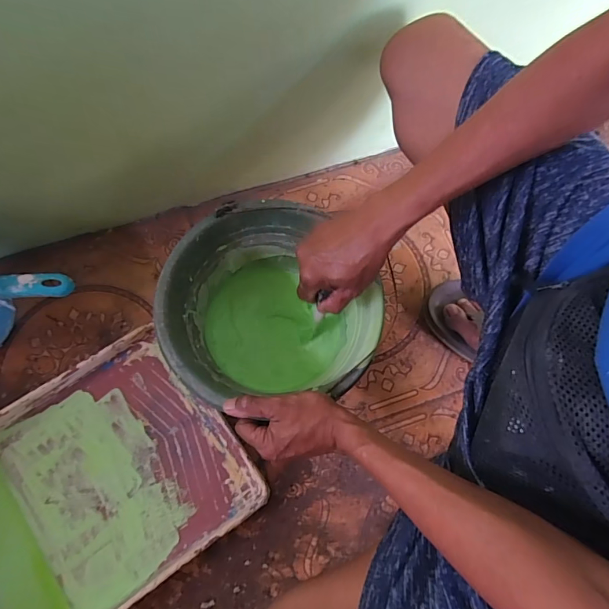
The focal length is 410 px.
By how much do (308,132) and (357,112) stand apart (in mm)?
75

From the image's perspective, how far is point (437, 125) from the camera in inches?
16.95

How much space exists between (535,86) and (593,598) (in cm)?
33.0

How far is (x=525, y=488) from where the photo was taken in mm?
298

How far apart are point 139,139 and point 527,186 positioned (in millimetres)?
462

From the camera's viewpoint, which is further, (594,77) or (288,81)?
(288,81)

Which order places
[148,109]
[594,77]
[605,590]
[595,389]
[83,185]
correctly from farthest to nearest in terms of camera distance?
1. [83,185]
2. [148,109]
3. [594,77]
4. [595,389]
5. [605,590]

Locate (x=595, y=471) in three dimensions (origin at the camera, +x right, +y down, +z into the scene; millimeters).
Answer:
(178, 102, 251)

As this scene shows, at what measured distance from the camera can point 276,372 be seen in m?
0.543

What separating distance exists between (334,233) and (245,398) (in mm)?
182

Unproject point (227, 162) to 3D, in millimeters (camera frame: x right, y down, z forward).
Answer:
(-117, -213, 614)

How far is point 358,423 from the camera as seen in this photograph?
14.38 inches

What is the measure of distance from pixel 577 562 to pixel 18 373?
664 millimetres

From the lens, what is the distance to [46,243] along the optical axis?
2.040ft

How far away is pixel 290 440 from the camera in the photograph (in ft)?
1.246

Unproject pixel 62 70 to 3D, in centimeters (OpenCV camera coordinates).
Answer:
(-25.8, -24.8, 43.0)

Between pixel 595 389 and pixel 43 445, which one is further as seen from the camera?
pixel 43 445

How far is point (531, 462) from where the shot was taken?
11.16 inches

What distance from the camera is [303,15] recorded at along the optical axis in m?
0.438

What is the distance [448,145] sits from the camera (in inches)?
13.42

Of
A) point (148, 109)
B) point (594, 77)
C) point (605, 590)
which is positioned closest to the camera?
point (605, 590)

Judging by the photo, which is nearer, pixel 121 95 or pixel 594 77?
pixel 594 77

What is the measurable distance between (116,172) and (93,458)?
39.2cm
